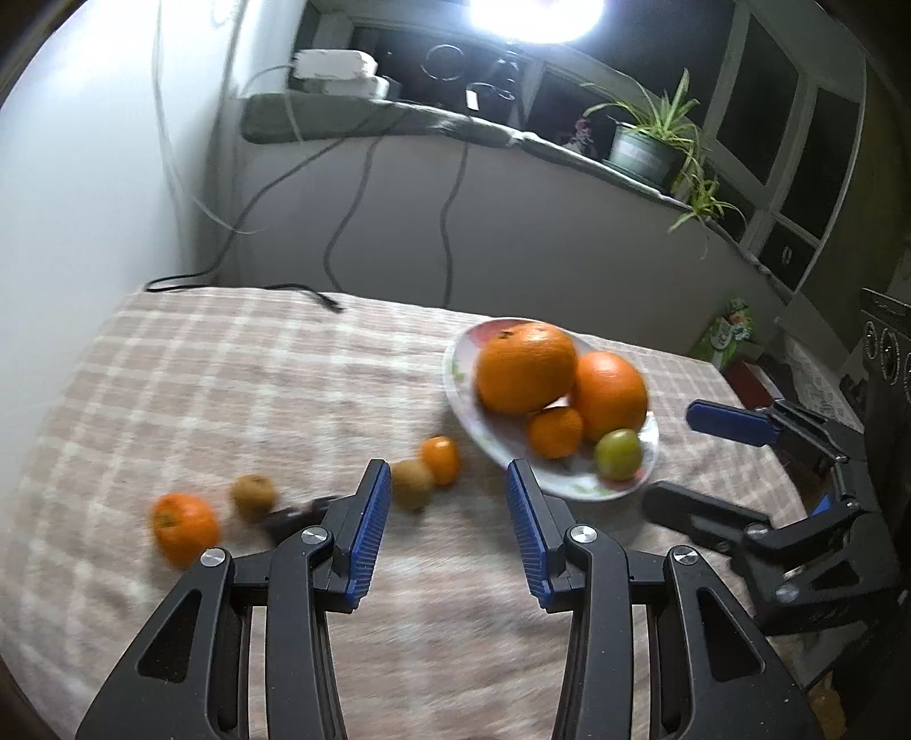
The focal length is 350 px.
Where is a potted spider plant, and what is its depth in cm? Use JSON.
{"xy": [655, 137], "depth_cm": 47.2}
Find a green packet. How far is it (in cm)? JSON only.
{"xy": [726, 333], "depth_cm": 72.0}
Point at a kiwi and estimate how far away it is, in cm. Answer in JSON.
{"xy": [411, 484], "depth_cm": 18.2}
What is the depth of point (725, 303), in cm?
72.7
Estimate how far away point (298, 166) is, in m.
0.426
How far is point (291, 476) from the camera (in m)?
0.184
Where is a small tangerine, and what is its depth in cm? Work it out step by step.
Pixel: (440, 460)
Opposite edges: (429, 438), (455, 480)
Size in pixels = sqrt((455 - 429)^2 + (480 - 438)^2) = 49 px
Real size: about 3.0 cm
Distance from the camera = focal length * real size / size in pixels = 350 * 3.0 / 49 = 21.4 cm
